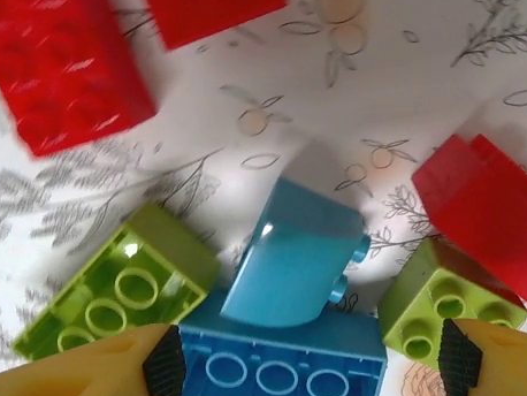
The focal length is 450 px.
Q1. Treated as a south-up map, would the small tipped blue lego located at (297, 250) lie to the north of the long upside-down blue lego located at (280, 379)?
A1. No

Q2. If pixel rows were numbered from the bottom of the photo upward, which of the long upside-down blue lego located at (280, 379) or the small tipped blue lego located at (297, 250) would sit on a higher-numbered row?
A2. The small tipped blue lego

